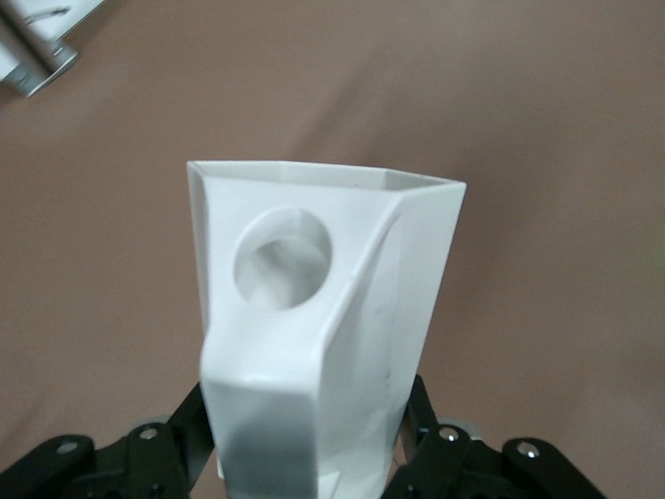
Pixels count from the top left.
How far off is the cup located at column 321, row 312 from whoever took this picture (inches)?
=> roughly 3.6 in
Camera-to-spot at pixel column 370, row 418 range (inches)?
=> roughly 5.1 in
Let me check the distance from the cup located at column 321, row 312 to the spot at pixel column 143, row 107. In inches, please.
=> roughly 21.8 in
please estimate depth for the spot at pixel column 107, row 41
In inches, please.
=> roughly 21.5 in
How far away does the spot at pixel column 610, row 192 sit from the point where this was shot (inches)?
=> roughly 24.3 in
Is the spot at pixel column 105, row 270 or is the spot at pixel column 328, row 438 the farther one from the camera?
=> the spot at pixel column 105, row 270
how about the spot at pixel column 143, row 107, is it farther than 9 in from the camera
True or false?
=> true
